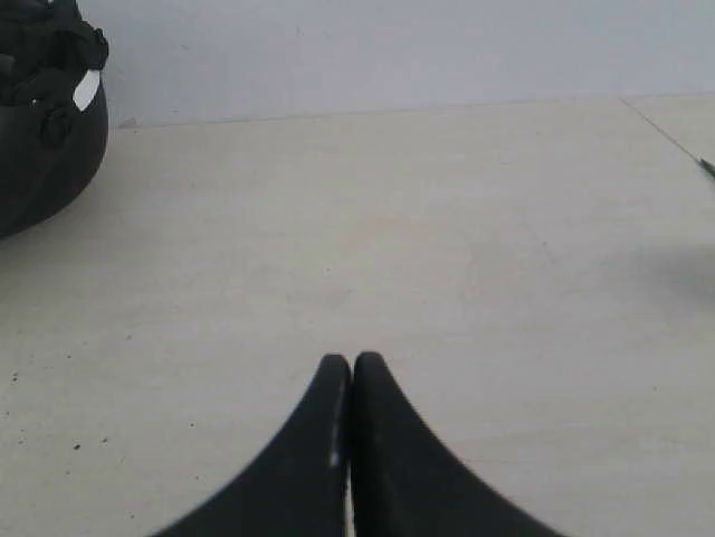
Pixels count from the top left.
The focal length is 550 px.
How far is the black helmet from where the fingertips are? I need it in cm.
40.7 centimetres
